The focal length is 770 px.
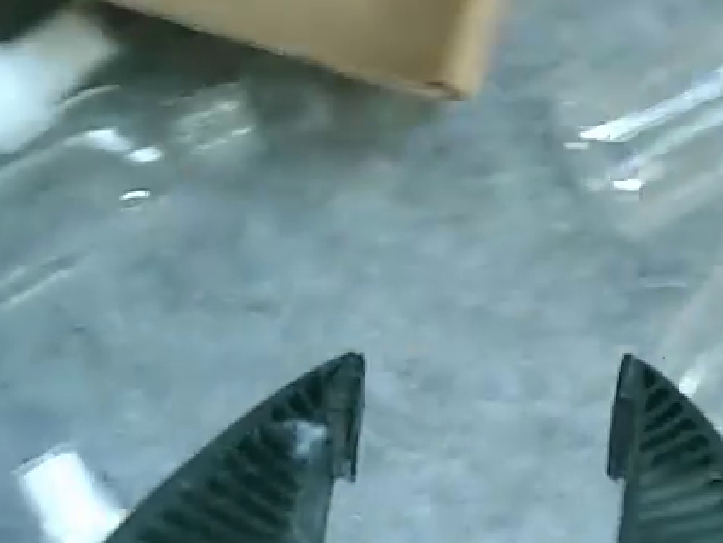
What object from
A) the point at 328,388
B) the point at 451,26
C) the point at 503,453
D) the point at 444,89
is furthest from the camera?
the point at 503,453

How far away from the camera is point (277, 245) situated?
0.217 metres

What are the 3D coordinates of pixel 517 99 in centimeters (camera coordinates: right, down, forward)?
(4.3, -4.7, 20.5)

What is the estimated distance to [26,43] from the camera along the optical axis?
19.8 cm

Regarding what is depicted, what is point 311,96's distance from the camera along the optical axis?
0.209 m

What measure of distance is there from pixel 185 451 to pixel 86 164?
8.5cm

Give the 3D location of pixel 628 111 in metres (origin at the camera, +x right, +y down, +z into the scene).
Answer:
(0.073, -0.044, 0.204)

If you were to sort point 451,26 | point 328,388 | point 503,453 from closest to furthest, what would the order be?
point 328,388 < point 451,26 < point 503,453

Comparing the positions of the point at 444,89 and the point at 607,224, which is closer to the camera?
the point at 444,89

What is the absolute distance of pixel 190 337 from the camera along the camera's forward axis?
0.223 m

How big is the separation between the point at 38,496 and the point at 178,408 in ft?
0.156

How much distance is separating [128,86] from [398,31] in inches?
2.91

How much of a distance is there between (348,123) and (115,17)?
0.067 m

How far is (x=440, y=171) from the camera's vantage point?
0.210m

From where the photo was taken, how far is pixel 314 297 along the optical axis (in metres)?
0.219

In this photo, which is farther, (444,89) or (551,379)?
(551,379)

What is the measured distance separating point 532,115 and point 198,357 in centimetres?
11.5

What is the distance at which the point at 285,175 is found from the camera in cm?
21.3

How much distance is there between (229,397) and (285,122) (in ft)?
0.260

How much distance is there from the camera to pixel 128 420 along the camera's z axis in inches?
8.99

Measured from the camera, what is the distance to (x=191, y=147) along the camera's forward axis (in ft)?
0.702

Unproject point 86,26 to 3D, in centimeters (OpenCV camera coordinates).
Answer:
(-6.9, -6.1, 19.8)
